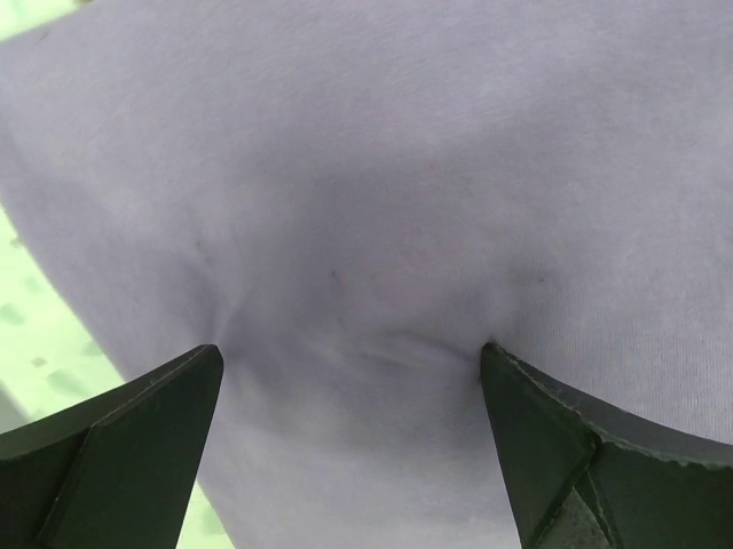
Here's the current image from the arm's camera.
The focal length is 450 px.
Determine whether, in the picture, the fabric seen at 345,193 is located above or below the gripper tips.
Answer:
above
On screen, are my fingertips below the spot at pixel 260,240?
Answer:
yes
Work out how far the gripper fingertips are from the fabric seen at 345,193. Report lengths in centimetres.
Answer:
5 centimetres
